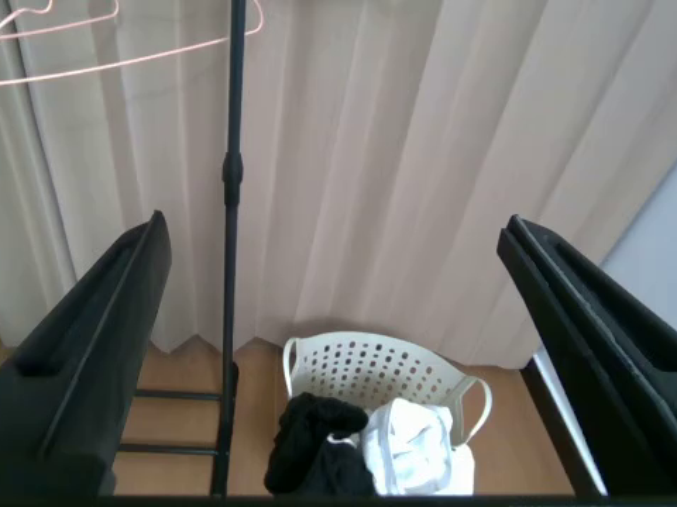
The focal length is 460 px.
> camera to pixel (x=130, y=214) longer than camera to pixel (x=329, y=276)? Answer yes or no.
No.
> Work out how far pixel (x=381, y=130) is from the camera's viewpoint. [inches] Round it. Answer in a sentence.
It's roughly 40 inches from the lens.
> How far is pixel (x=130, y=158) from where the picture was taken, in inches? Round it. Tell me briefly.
38 inches or so.
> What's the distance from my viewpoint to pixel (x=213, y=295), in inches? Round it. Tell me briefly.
Somewhere near 51 inches.
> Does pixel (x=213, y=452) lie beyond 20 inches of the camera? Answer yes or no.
Yes.
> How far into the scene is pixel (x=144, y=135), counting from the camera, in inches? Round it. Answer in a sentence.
It's roughly 37 inches from the lens.
